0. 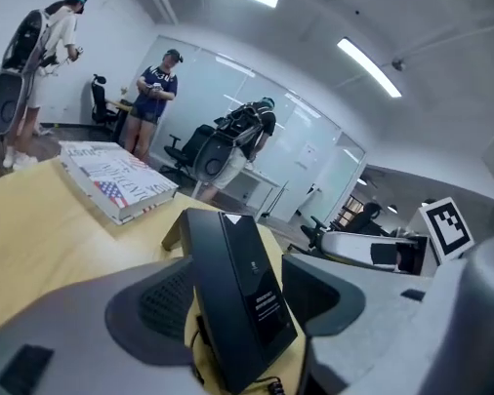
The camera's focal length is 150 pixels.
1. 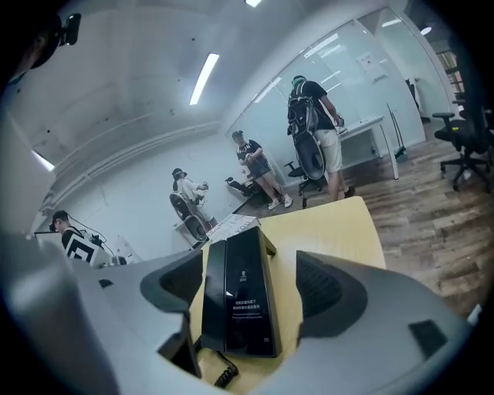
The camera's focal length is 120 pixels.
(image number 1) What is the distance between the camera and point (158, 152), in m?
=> 2.60 m.
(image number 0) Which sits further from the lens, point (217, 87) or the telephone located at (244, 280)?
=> Point (217, 87).
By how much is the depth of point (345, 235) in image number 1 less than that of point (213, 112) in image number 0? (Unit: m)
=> 2.22 m.
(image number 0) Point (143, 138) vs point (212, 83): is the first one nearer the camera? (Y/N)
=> Y.
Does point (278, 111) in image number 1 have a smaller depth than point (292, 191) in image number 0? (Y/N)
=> Y.
